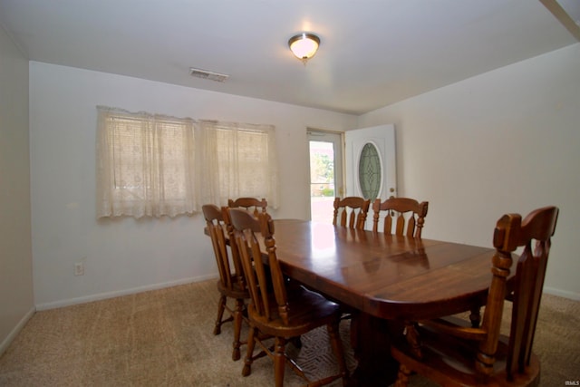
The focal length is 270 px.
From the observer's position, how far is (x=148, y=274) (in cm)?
299

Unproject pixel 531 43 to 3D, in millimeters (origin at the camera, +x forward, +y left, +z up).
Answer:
(2424, -2141, 1325)

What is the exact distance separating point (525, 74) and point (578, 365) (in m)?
2.56

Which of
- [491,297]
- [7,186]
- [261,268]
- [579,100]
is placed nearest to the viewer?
[491,297]

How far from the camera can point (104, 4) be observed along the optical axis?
1.80m

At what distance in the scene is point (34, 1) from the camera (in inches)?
69.6

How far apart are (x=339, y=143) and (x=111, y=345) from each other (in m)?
3.88

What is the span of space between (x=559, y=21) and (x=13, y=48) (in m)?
4.14

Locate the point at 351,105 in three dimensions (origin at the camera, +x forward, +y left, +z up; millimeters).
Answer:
(4105, -918, 1320)

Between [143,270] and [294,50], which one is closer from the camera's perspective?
[294,50]

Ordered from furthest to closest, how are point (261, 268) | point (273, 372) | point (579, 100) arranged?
point (579, 100), point (273, 372), point (261, 268)

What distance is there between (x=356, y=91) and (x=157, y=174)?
8.56 feet

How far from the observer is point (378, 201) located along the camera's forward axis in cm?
208

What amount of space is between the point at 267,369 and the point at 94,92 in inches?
117

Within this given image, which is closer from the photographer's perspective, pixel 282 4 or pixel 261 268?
pixel 261 268

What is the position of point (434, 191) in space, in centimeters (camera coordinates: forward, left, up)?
(357, -189, 2)

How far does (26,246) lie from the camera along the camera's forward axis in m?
2.39

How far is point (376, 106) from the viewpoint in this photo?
4195 millimetres

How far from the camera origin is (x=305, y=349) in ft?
6.03

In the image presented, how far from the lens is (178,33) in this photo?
216cm

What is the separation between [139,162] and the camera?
9.50 ft

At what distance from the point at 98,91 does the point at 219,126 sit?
1.25m

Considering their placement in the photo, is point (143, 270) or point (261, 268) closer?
point (261, 268)
